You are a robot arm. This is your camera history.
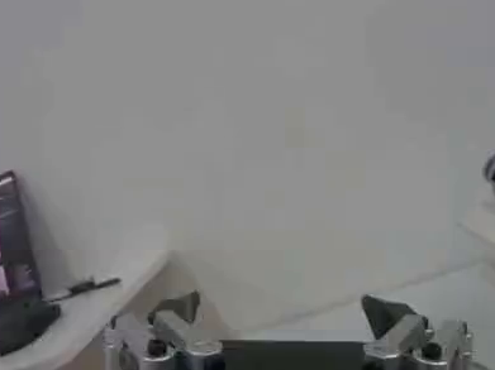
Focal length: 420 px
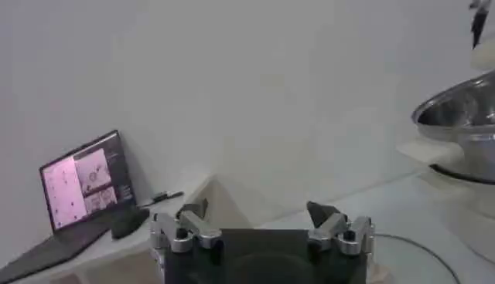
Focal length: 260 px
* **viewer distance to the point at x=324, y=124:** 0.697 meters
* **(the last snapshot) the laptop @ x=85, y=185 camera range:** 0.871 meters
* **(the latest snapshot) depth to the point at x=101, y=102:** 0.842 meters
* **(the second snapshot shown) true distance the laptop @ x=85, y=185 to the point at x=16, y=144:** 0.372 meters
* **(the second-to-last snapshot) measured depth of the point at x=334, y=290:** 0.755 meters
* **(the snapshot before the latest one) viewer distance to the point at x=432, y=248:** 0.701 meters
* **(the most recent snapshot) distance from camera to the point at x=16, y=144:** 0.974 meters
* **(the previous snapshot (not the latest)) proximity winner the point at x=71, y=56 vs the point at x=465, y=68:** The point at x=465, y=68
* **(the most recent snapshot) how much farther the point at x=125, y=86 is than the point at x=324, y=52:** 0.157 meters
